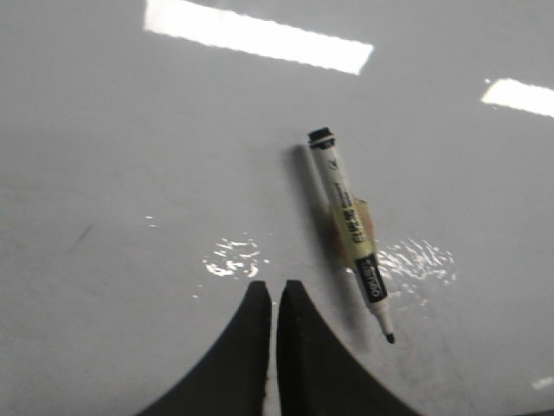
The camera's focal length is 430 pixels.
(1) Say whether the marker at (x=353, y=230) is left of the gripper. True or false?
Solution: False.
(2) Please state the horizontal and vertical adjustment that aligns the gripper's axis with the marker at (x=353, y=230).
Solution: Right: 46 mm, then down: 36 mm.
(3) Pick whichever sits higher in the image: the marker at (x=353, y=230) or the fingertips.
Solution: The marker at (x=353, y=230).
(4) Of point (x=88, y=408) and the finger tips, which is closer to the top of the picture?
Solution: The finger tips.
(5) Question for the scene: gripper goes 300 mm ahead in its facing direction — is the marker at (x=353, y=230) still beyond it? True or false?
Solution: False.
